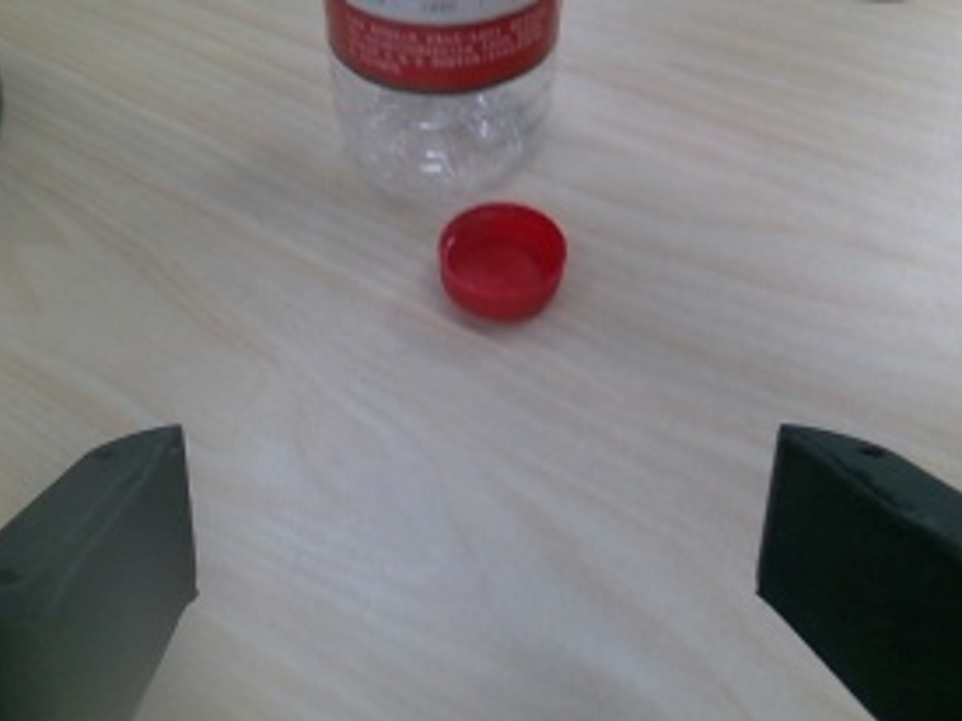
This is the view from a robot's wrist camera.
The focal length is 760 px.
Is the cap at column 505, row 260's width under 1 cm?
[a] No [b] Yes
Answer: a
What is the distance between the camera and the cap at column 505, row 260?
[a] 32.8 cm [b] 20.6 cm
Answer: b
